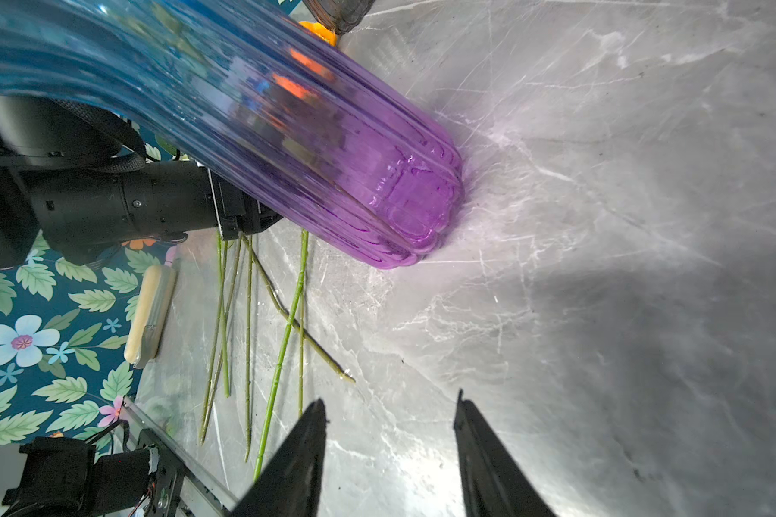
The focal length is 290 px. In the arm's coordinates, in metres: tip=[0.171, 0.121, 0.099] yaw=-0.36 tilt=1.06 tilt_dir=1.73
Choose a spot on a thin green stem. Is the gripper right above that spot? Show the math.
Thin green stem: at (270, 412)
Spot straight below the gripper: (496, 399)
Error right in the picture ≈ -0.227 m
Error up in the picture ≈ -0.019 m
Picture right, in the arm's axes = (cos(yaw), sin(yaw)) = (cos(-0.36), sin(-0.36)) = (0.936, -0.352)
Picture up, in the arm's axes = (-sin(yaw), cos(yaw)) = (0.352, 0.936)
Move = error right · picture right + error up · picture up = -0.227 · (0.936, -0.352) + (-0.019) · (0.352, 0.936) = (-0.219, 0.062) m
Target = tip + move = (0.171, 0.121) + (-0.219, 0.062) = (-0.048, 0.183) m
Distance to move = √((-0.219)² + 0.062²) = 0.228 m
Lined up (within 0.02 m)? 0.228 ≥ 0.02, so no
